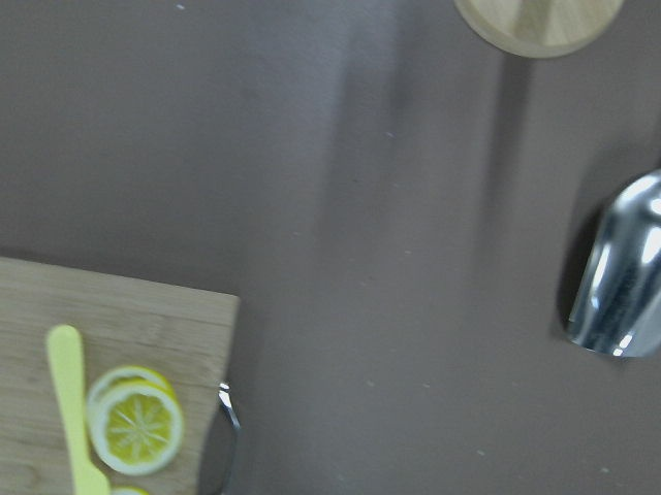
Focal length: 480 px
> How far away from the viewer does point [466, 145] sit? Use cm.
37.1 centimetres
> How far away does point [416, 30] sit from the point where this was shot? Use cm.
36.9 centimetres
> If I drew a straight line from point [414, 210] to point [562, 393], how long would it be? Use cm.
18.5 centimetres
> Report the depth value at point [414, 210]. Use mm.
367 millimetres
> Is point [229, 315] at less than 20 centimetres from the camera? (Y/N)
N
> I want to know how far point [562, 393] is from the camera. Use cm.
37.4 centimetres
